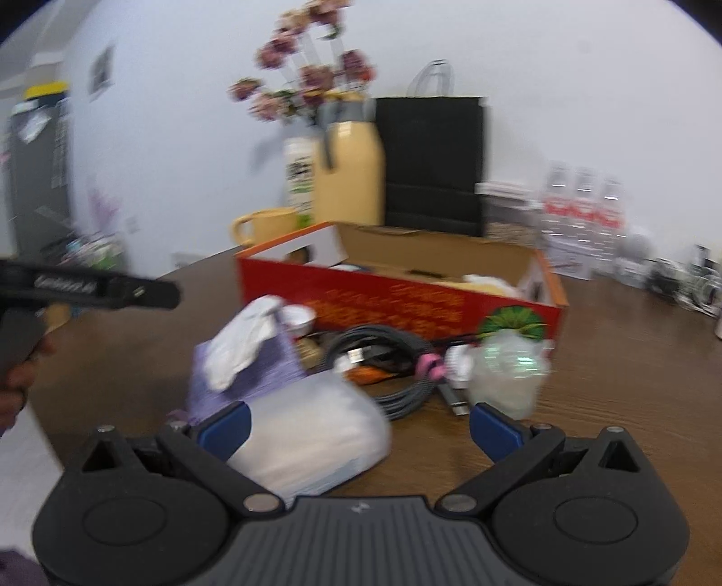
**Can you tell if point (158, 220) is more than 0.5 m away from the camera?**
Yep.

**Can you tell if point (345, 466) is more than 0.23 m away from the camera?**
Nope.

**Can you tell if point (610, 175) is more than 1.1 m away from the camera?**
Nope.

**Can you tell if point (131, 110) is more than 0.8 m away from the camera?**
Yep.

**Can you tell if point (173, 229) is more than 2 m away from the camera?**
Nope.

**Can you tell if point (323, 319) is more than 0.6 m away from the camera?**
Nope.

